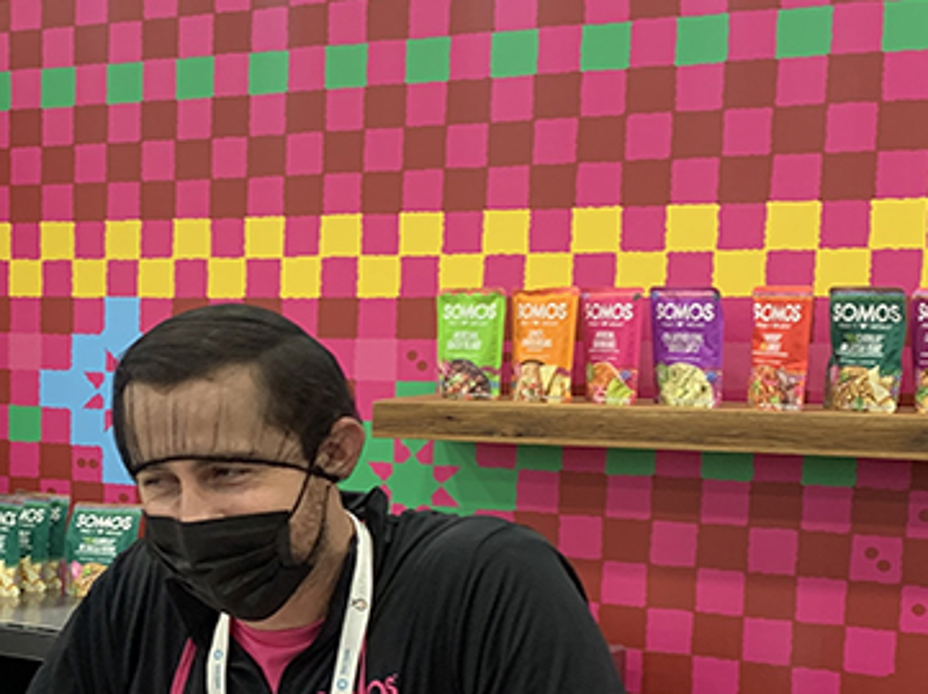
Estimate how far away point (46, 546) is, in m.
4.332
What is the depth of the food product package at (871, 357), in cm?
327.0
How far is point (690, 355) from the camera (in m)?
3.482
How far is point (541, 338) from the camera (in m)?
3.637
